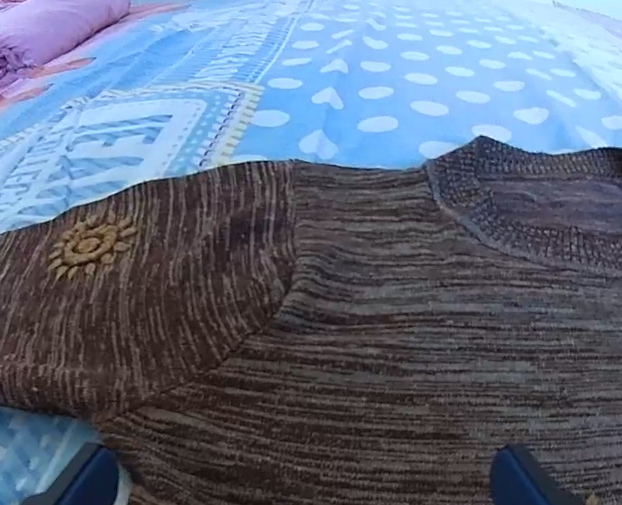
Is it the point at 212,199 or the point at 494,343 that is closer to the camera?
the point at 494,343

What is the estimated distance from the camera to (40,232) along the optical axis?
255mm

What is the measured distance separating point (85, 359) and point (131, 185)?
5.93 inches

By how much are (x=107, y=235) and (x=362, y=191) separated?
0.149m

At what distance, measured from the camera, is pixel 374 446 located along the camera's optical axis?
14.1 cm

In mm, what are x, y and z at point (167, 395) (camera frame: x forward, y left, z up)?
(153, 53, -52)

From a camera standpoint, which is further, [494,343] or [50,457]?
[494,343]

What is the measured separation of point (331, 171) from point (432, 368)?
148 mm

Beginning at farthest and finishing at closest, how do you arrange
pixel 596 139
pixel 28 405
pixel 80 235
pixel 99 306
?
1. pixel 596 139
2. pixel 80 235
3. pixel 99 306
4. pixel 28 405

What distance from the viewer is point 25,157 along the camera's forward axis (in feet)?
1.171

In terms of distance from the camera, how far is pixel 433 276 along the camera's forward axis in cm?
20.2

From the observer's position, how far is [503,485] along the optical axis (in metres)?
0.089

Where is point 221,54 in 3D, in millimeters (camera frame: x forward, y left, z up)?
(493, 105, 241)

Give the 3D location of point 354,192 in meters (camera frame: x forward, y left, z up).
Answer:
(0.257, -0.025, 0.035)

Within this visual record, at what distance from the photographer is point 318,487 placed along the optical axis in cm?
13.0

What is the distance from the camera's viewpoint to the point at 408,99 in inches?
14.51

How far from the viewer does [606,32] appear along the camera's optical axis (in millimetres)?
702

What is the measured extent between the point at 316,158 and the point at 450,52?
29.6cm

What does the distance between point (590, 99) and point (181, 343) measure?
43.1 centimetres

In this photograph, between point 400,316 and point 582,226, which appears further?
point 582,226

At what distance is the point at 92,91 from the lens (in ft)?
1.517

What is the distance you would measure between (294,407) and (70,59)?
757 mm

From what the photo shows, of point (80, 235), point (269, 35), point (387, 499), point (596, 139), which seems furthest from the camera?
point (269, 35)
